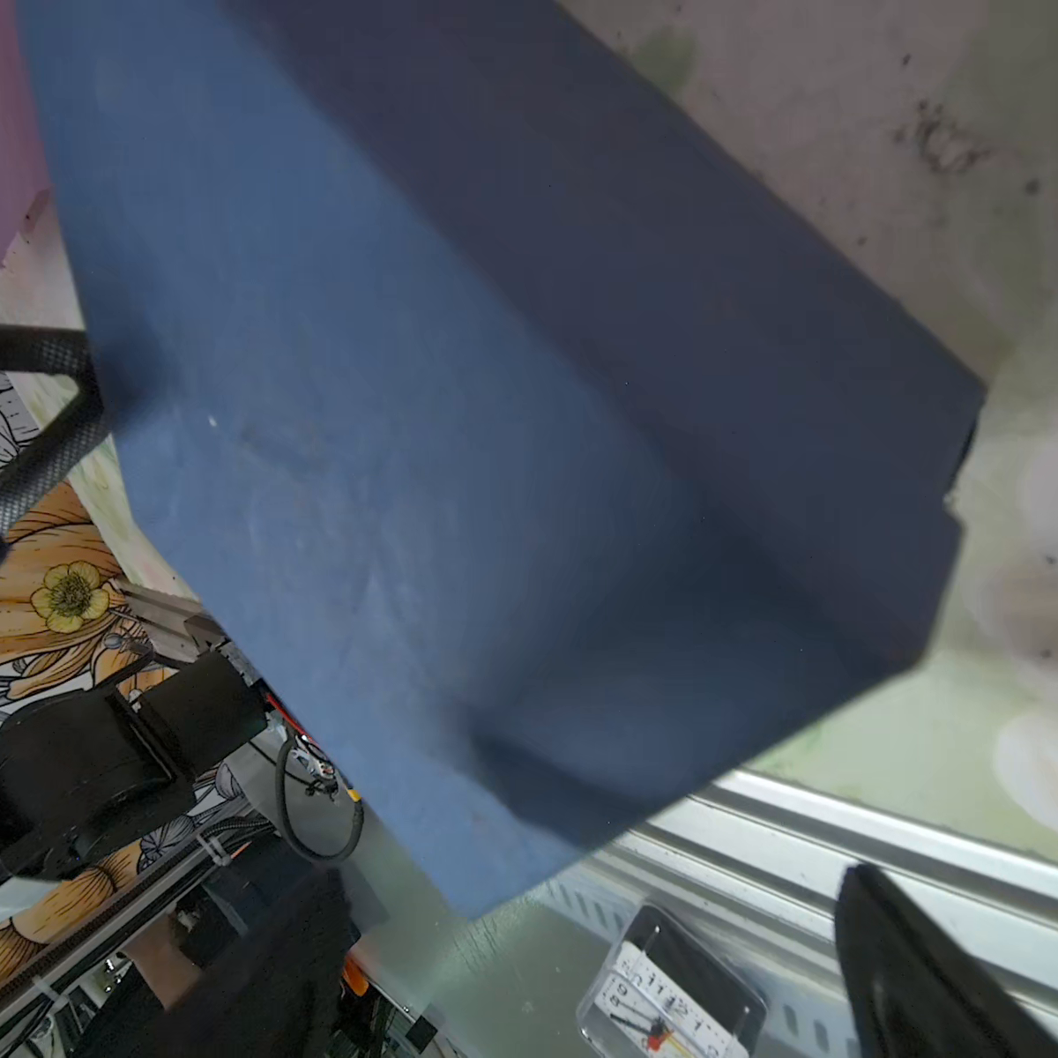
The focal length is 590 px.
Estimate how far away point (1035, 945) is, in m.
0.139
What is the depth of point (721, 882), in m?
0.203
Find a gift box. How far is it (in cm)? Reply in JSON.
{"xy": [495, 413], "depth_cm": 7.3}
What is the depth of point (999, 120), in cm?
8.3
